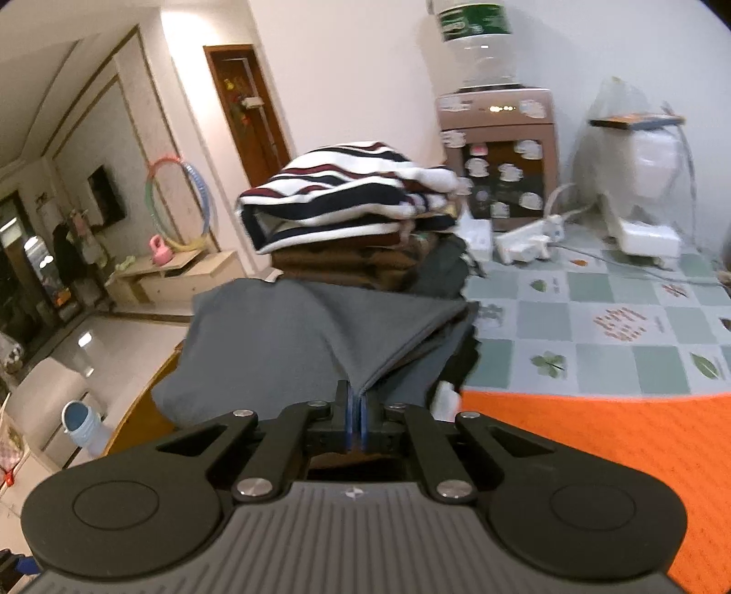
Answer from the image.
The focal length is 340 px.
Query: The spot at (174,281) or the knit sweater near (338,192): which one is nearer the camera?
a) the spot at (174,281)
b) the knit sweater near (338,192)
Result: b
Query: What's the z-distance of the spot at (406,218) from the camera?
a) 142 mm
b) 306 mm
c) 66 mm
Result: b
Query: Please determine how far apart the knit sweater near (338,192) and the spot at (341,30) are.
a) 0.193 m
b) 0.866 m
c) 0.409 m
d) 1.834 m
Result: b
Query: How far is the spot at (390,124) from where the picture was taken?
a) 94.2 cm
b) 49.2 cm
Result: a
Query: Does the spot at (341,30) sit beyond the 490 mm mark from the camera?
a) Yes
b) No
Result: a
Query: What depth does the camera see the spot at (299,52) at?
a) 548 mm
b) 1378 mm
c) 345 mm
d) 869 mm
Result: d
